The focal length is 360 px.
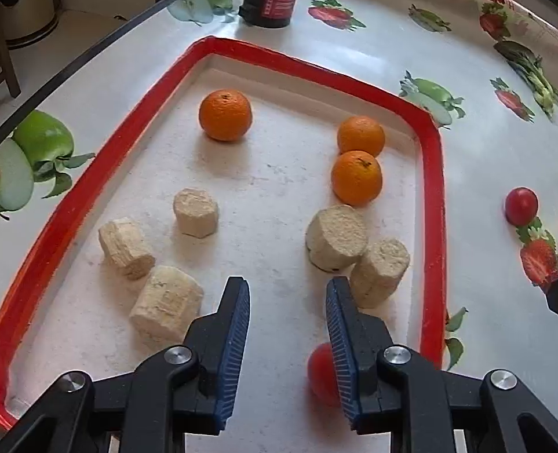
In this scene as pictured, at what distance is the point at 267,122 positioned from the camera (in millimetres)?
258

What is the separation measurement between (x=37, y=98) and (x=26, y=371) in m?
0.186

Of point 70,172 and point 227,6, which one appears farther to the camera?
point 227,6

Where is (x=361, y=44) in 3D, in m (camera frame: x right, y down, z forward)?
(0.095, -0.207, 0.363)

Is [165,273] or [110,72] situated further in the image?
[110,72]

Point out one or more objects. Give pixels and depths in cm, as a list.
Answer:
- tomato (319, 375): 15.3 cm
- red-rimmed tray (433, 186): 23.6 cm

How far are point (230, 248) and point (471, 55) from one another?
18.59 inches

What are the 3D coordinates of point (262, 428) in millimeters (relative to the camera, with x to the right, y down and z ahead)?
(-8, 98, 154)

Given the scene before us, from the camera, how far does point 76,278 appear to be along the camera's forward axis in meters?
0.169

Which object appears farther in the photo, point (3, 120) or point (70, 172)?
point (3, 120)

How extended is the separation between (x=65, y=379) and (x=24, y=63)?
73.75 inches

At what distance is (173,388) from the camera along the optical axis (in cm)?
7.3

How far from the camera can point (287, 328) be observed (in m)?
0.183

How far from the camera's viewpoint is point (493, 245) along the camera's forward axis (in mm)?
247

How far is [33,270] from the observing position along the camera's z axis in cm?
14.2

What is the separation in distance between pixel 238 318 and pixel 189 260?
94 mm

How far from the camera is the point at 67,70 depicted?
22.6cm

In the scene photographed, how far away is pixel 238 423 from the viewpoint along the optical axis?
0.153m
